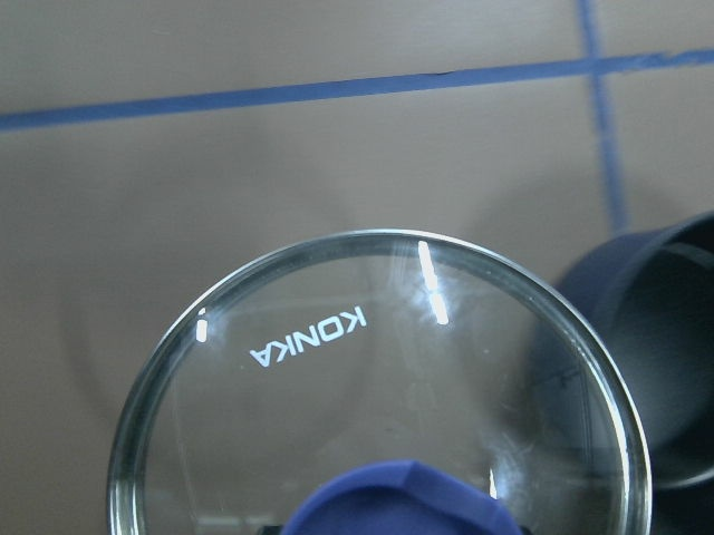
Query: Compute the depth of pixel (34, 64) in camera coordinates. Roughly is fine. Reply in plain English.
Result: About 12 inches from the camera.
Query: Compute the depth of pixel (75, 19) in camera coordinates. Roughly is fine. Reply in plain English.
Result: About 12 inches from the camera.
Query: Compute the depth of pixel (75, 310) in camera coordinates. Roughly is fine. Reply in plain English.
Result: About 12 inches from the camera.
